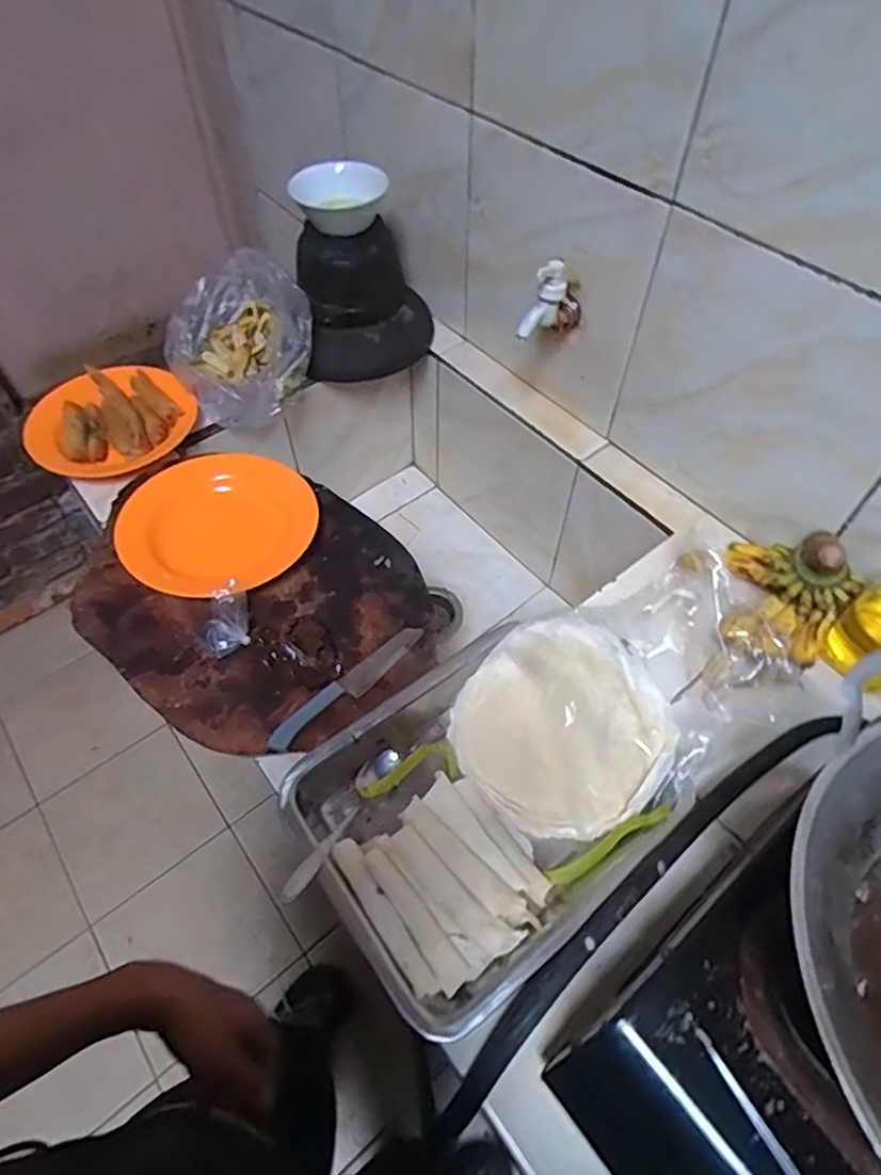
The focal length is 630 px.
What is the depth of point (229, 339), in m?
0.813
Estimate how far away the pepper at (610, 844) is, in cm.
53.9
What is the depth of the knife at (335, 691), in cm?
61.5
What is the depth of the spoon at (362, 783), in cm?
54.1
